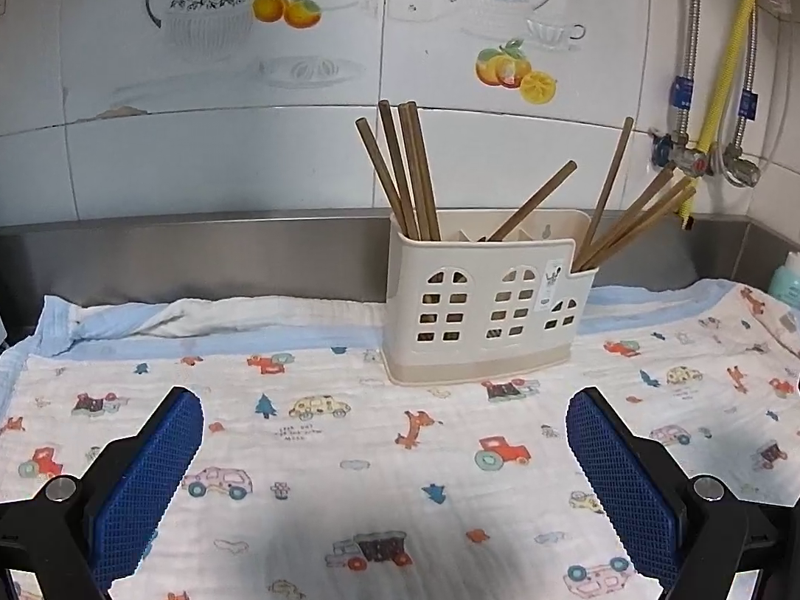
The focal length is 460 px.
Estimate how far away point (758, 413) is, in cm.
34.2
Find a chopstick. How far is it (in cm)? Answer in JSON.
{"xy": [499, 233], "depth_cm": 34.1}
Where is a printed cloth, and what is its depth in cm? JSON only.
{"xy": [369, 559], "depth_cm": 24.2}
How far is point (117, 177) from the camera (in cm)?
41.2
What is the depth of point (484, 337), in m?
0.389
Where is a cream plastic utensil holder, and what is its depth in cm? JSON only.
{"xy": [475, 309], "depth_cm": 37.2}
